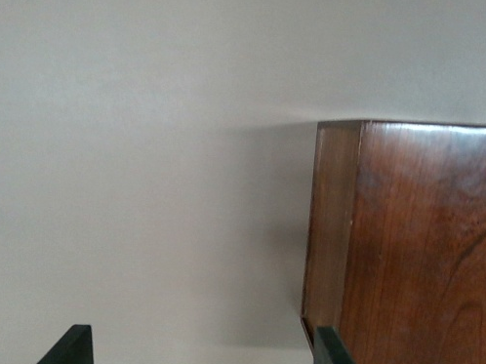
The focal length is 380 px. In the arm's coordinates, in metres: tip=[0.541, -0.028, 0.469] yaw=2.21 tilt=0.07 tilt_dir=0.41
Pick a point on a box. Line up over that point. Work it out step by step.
Box: pixel (438, 258)
Spot straight below the gripper: (225, 195)
Offset right in the image ≈ 0.246 m
Offset up in the image ≈ -0.046 m
Image right, in the arm's axes = (cos(yaw), sin(yaw)) = (cos(2.21), sin(2.21)) = (-0.597, 0.803)
Image up, in the arm's axes = (-sin(yaw), cos(yaw)) = (-0.803, -0.597)
Move = offset right * image right + offset up * image up = 0.246 * (-0.597, 0.803) + (-0.046) * (-0.803, -0.597) = (-0.110, 0.225) m
New position = tip + move = (0.541, -0.028) + (-0.110, 0.225) = (0.431, 0.197) m
Length of the move = sqrt((-0.110)^2 + 0.225^2) = 0.250 m
Lined up already (within 0.02 m)? 0.250 >= 0.02, so no
